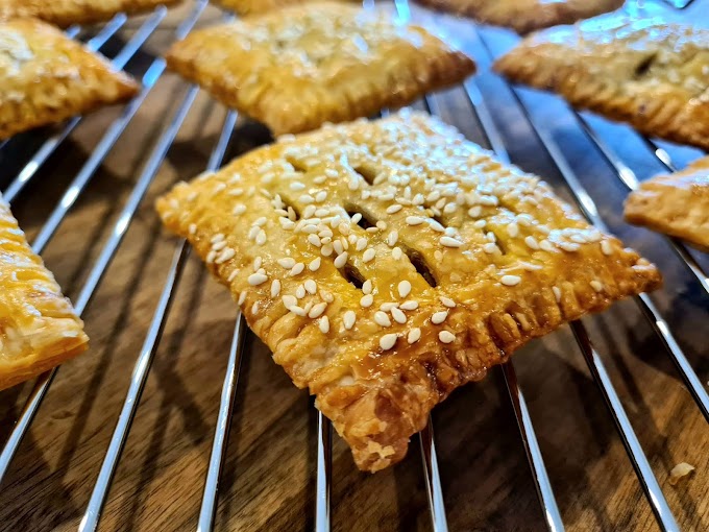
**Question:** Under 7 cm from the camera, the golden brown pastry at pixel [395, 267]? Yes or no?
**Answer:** No.

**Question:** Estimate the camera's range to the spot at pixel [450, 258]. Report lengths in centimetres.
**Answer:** 15.6 cm.

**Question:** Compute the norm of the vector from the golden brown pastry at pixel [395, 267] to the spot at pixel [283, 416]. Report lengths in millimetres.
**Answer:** 36 mm.

